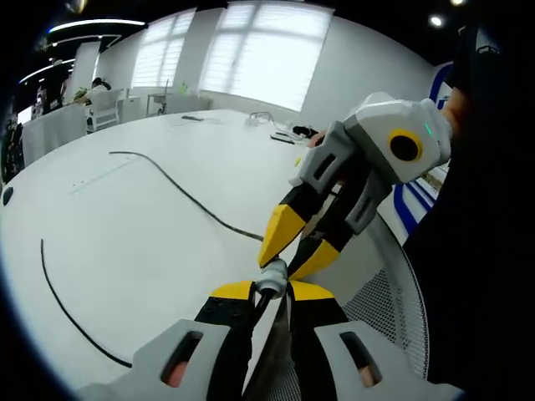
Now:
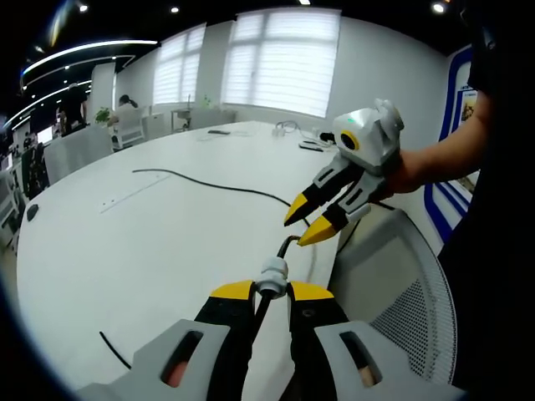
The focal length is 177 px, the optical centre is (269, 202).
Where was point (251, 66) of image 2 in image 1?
[233, 55]
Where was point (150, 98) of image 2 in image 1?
[130, 80]
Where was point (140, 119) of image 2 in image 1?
[116, 102]
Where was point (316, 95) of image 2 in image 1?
[295, 89]
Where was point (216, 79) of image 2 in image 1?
[197, 66]
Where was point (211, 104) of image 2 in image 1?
[188, 90]
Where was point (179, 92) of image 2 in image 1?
[158, 76]
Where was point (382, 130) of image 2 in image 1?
moved
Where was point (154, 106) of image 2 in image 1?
[132, 89]
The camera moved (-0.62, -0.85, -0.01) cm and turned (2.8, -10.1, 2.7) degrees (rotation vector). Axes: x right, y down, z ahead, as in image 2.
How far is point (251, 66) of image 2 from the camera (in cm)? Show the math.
In image 1: (233, 55)
Lens distortion: too large to triangulate
Depth ≈ 217.7 cm
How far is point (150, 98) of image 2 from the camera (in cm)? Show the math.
In image 1: (130, 80)
Lens distortion: too large to triangulate
Depth ≈ 337.8 cm
